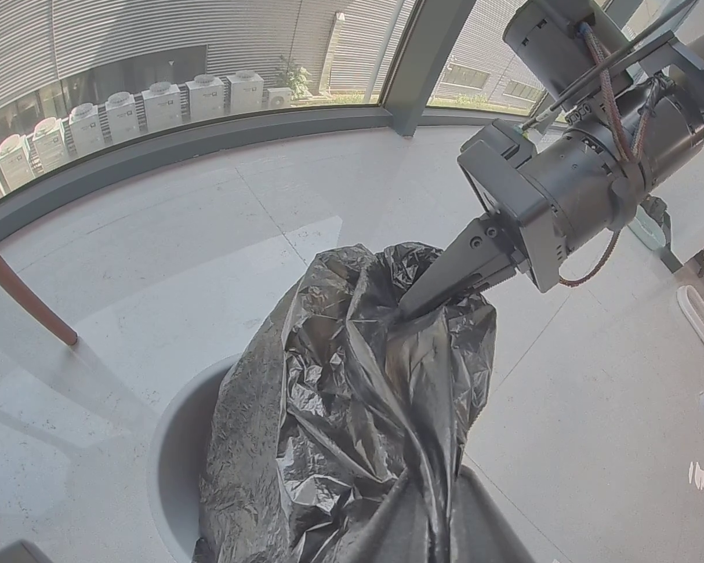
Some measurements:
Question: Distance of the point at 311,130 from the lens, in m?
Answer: about 0.96m

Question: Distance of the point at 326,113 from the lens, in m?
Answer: about 0.99m

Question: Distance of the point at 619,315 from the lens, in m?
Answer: about 0.82m

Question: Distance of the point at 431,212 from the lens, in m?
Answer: about 0.88m

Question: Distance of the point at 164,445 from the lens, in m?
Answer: about 0.22m

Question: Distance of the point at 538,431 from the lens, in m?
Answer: about 0.52m

